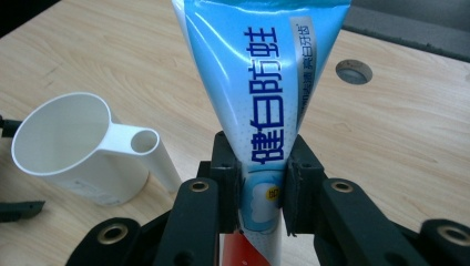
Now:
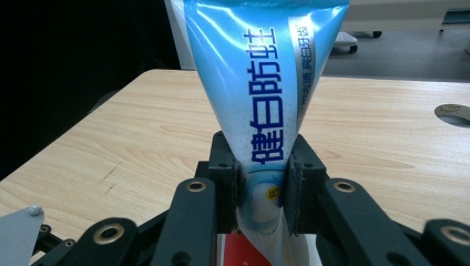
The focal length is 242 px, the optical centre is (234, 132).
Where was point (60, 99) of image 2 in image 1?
out of view
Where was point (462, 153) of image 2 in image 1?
[328, 104]
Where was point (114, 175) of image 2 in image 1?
[54, 74]
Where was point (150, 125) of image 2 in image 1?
[95, 33]
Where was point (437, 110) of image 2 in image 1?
[343, 63]
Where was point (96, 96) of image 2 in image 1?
out of view
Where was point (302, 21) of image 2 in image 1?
moved
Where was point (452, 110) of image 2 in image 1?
[356, 66]
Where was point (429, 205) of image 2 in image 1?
hidden
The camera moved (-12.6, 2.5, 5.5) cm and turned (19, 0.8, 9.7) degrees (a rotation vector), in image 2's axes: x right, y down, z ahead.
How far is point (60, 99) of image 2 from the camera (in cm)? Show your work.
Same point in image 1: out of view, so can't triangulate
Estimated depth ~ 122.8 cm
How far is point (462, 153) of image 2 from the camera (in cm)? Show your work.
Same point in image 1: (328, 104)
Lens distortion: small
With the camera's turn undone = (328, 104) rotated by (-19, -0.8, -9.7) degrees = (325, 169)
Shift in x = 325 - 462 = -137 px
Pixels from centre = 325 - 234 = 91 px
Depth = (focal length * move right - pixels from centre * move ahead) / shift = (242 * (-12.6) - 91 * 5.5) / (-137) = (-3049.2 - 500.5) / (-137) = -3549.7 / (-137) = 25.9 cm
